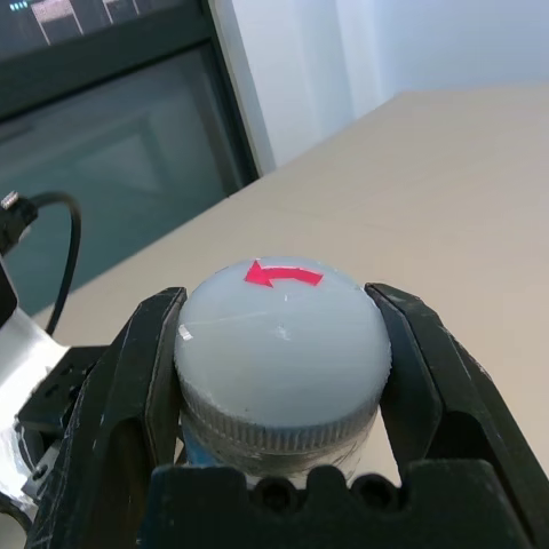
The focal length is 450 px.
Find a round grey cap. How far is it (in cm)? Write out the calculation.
Location: (281, 350)
Endpoints: (177, 368), (389, 368)
Apparent span = 389 − 177 = 212 px
Real span ≈ 4.8 cm
Depth = focal length × real span ÷ apparent span = 450 × 4.8 ÷ 212 = 10.2 cm
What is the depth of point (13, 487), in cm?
18.6
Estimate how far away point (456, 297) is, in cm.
46.0
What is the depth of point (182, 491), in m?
0.061
